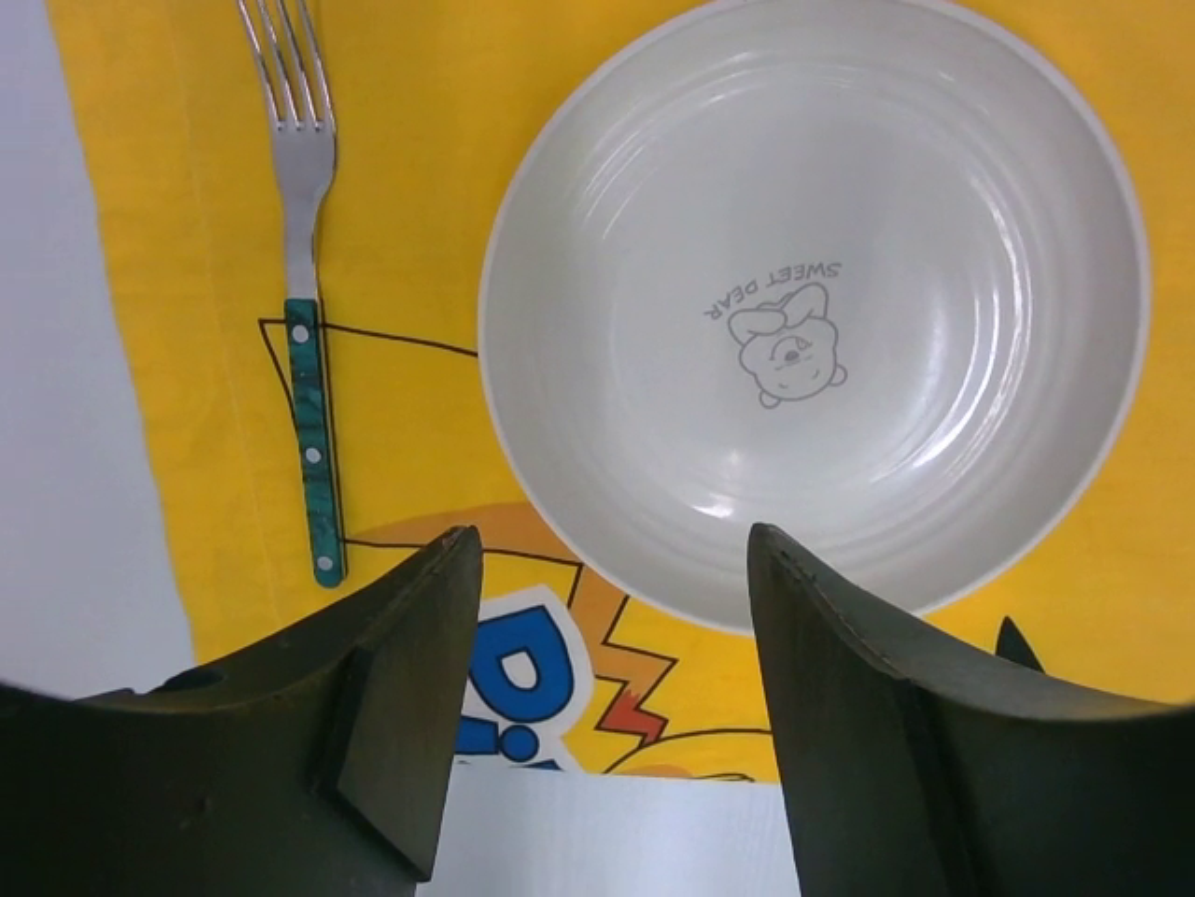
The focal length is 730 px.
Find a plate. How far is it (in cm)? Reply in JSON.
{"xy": [815, 281], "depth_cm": 23.7}
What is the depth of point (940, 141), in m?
0.217
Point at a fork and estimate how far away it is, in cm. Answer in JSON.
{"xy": [301, 122], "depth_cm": 24.8}
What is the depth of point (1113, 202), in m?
0.202
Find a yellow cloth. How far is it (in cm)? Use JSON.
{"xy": [445, 85], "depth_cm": 23.8}
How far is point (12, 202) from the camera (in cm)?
27.4
